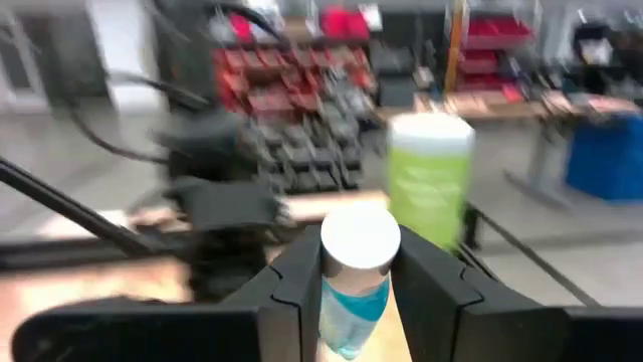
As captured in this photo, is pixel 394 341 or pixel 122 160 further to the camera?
pixel 122 160

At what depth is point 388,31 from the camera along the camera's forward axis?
14.485 feet

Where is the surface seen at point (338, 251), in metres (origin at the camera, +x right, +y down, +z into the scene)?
(0.004, 0.019, 0.089)

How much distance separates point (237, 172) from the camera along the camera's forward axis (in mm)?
252

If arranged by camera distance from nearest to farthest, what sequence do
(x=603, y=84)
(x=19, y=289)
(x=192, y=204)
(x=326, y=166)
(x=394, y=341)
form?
(x=192, y=204)
(x=394, y=341)
(x=19, y=289)
(x=326, y=166)
(x=603, y=84)

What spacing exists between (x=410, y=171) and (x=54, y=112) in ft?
19.854

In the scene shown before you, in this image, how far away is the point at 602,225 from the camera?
2208 mm

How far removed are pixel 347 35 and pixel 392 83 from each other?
403mm

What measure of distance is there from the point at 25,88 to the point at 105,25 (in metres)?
1.406

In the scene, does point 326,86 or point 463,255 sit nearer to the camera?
point 463,255

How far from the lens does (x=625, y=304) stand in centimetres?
154.1

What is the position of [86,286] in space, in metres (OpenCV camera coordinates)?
(-0.341, 0.150, 0.466)

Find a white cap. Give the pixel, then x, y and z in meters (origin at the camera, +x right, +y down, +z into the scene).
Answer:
[359, 241], at (0.010, 0.017, 0.091)

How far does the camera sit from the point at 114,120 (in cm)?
475.4

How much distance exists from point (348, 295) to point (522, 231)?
2.477 m

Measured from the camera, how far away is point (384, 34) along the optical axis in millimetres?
4425

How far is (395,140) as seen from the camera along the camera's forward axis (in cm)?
43.5

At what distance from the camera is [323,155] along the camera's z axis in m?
2.198
